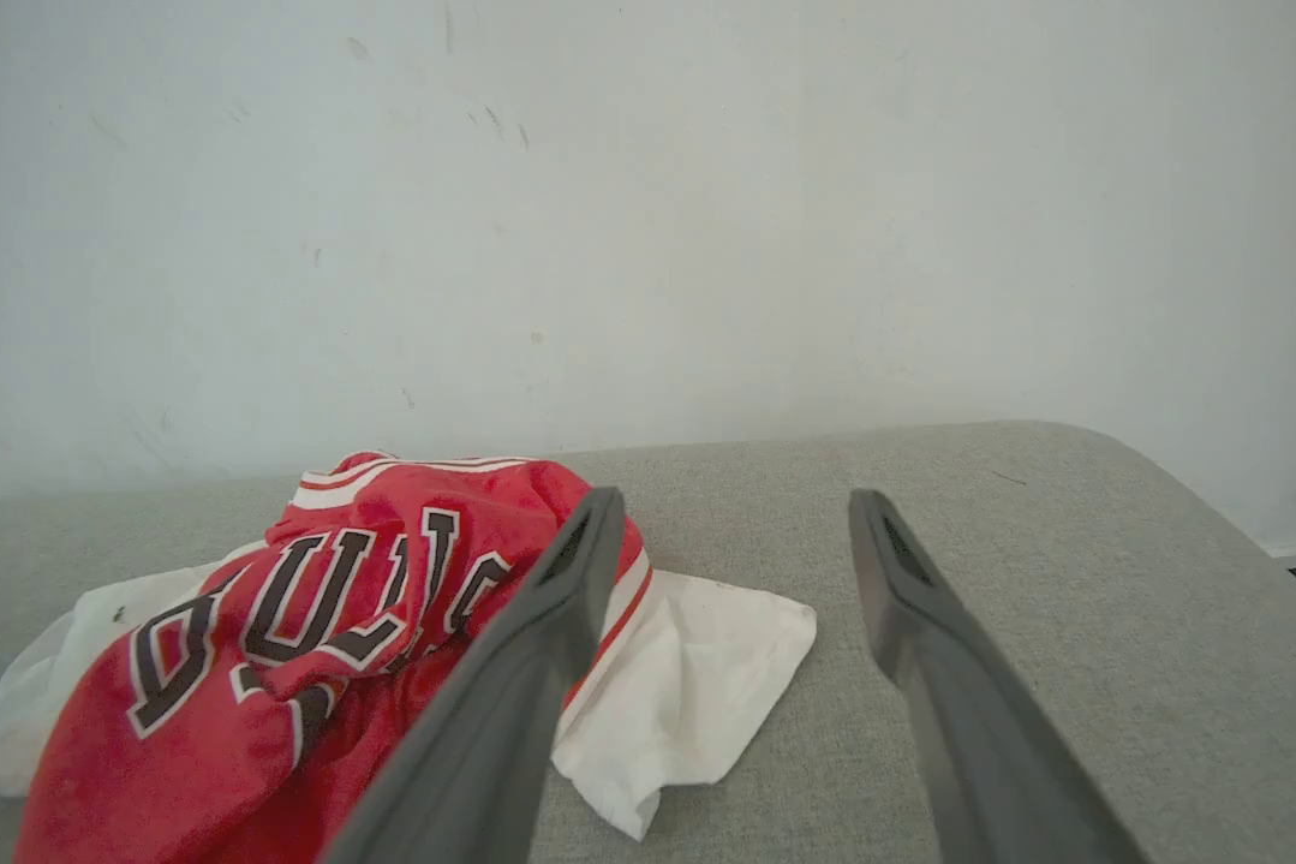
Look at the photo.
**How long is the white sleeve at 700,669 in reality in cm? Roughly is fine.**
11 centimetres

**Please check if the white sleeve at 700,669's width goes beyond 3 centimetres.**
yes

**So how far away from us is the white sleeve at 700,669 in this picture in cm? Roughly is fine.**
24 centimetres

